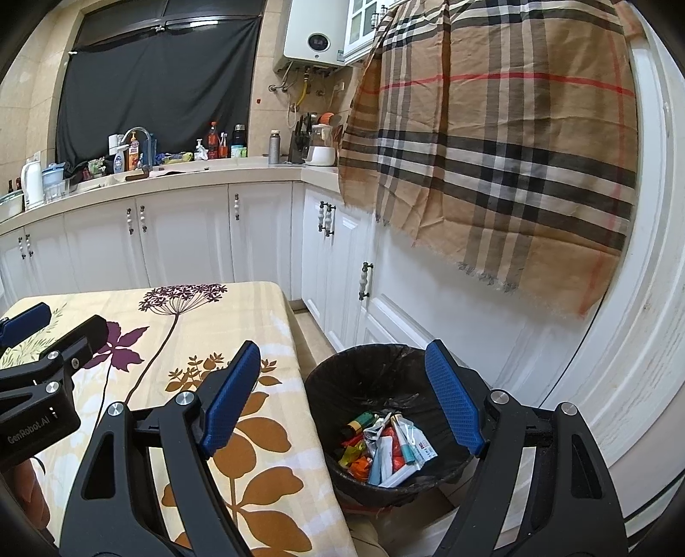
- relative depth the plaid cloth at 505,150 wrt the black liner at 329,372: -12.9 centimeters.
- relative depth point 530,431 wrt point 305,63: -108.0 centimeters.
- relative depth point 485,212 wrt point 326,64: -81.3 centimeters.
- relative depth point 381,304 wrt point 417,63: 35.2 centimeters.
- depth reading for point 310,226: 114.7 centimeters.
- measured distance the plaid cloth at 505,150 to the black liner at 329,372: 42.7 centimeters.
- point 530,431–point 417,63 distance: 55.5 centimeters.
